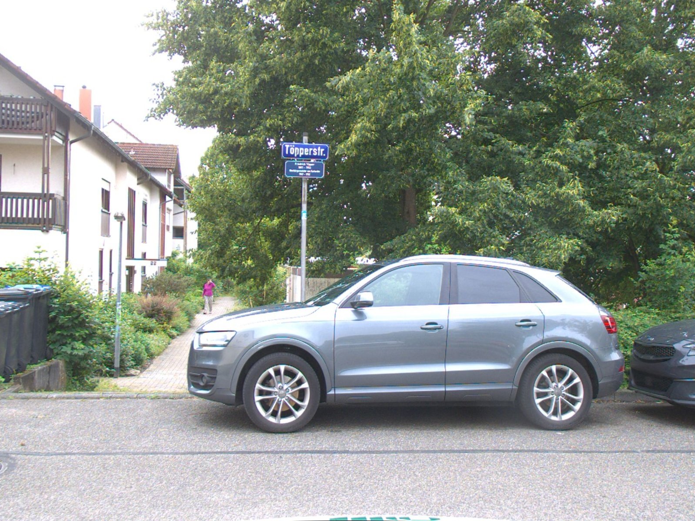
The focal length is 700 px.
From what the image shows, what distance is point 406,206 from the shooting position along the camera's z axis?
1305cm

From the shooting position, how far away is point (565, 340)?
6.58 metres

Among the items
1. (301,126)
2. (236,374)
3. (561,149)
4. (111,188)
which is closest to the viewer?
(236,374)

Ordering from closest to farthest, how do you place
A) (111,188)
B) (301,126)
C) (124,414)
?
(124,414), (301,126), (111,188)

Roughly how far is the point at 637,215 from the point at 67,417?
824cm

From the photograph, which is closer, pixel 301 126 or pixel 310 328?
pixel 310 328

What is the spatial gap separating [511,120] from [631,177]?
86.1 inches

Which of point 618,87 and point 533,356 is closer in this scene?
point 533,356

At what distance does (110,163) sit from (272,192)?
18.8 metres

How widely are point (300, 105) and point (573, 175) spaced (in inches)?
173

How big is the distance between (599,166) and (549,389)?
638 cm

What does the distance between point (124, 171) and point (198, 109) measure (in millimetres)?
21683

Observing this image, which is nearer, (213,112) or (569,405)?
(569,405)

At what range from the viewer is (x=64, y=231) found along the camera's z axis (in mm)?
22747

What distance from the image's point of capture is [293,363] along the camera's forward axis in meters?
6.28

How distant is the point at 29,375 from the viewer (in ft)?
28.1

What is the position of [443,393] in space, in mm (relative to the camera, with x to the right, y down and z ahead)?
(875, 1158, 6429)

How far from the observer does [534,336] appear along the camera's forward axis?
651 cm

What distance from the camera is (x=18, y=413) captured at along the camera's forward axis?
23.3 ft

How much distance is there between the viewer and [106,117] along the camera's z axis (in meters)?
52.7

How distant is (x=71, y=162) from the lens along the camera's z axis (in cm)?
2344

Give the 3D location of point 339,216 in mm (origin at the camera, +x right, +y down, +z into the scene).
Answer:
(-133, -718, 12124)

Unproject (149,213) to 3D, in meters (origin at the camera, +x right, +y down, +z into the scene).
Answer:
(-11.84, -2.67, 41.88)
